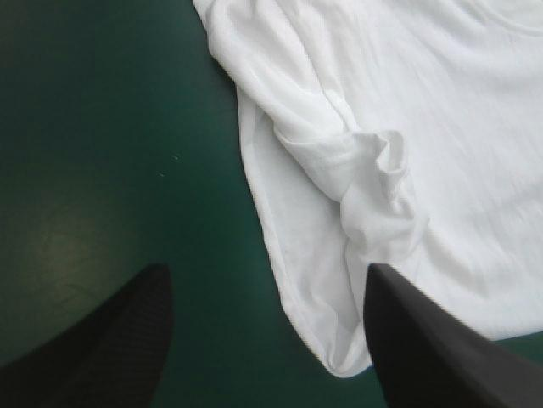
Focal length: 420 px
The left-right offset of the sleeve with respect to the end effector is 1.1 cm right.
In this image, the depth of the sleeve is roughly 24.9 cm.
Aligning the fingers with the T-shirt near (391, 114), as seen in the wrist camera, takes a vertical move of 2.0 cm up.
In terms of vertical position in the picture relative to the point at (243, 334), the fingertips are further up.
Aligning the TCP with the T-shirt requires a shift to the right.
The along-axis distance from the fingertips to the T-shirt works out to 15.3 cm.
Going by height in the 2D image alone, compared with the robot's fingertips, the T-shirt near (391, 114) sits higher.
